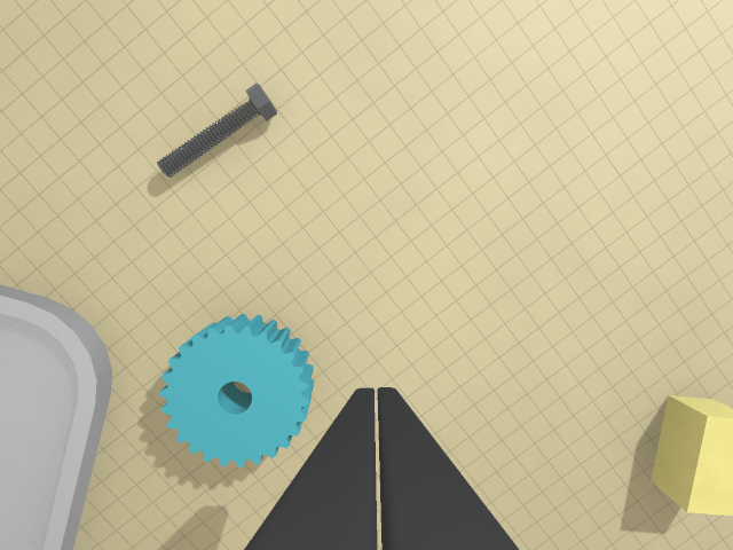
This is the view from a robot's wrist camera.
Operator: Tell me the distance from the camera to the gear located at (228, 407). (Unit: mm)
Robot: 166
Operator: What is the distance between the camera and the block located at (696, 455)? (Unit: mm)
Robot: 173
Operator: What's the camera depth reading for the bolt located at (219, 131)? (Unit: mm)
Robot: 160
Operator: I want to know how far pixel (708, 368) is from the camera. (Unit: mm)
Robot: 190
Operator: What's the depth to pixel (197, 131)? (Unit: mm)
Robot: 169
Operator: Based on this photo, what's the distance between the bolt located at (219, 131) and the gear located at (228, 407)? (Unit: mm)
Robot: 112
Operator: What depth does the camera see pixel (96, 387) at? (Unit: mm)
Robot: 170
